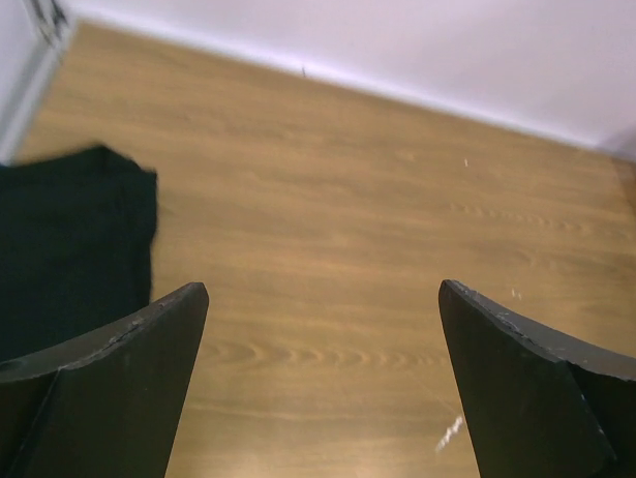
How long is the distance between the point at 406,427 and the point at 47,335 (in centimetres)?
34.0

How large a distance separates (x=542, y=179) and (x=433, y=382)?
0.41m

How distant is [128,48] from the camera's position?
20.68 inches

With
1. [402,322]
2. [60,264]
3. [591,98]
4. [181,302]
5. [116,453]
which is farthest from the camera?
[591,98]

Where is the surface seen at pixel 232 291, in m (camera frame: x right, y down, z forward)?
(-0.089, 0.053, 0.419)

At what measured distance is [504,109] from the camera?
0.67 m

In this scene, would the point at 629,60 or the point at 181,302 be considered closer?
the point at 181,302

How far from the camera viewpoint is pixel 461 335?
12.6 centimetres

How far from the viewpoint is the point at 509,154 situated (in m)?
0.65

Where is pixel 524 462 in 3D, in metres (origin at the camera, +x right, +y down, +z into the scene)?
(0.045, 0.049, 0.086)

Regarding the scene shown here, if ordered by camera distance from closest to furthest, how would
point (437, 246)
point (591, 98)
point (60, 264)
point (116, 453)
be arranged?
point (116, 453), point (60, 264), point (437, 246), point (591, 98)

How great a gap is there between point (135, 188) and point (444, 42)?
45.4 centimetres

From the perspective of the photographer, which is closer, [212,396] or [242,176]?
[212,396]

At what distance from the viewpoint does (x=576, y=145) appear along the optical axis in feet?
2.34

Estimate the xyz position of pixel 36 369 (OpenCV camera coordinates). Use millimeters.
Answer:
(-49, 23, 71)

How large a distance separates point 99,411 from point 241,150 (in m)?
0.45

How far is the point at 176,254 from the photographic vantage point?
42.0cm

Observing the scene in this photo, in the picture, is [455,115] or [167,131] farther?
[455,115]

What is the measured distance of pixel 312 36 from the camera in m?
0.56

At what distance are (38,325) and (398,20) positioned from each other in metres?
0.54

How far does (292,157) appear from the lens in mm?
520

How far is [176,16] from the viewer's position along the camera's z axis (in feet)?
1.76

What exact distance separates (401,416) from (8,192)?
1.412 feet
